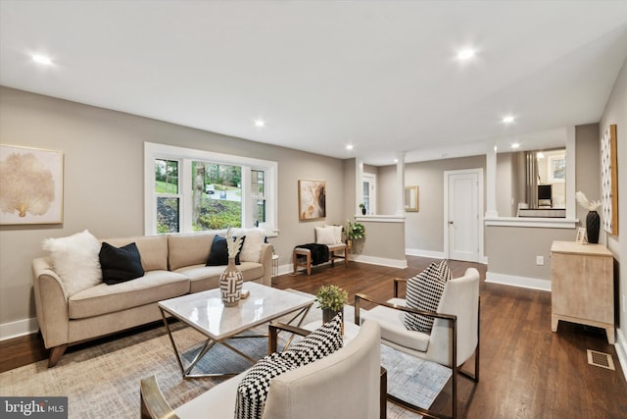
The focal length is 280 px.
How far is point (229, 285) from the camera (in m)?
2.227
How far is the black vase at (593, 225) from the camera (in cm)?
333.8
